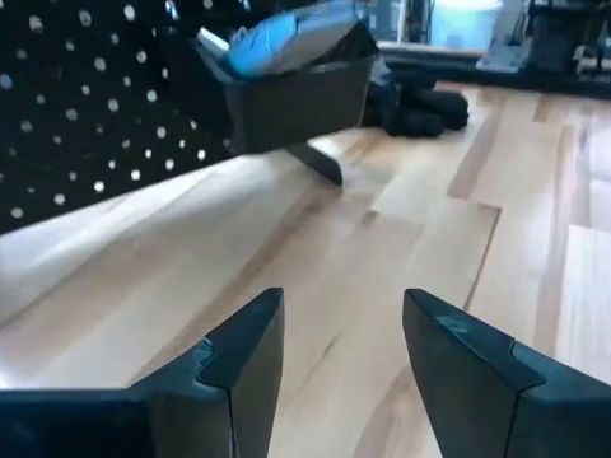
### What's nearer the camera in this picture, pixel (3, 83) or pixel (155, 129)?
Pixel (3, 83)

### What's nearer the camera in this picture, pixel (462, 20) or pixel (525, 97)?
Pixel (525, 97)

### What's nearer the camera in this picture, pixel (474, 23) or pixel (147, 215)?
Pixel (147, 215)

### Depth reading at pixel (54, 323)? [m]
0.229 m

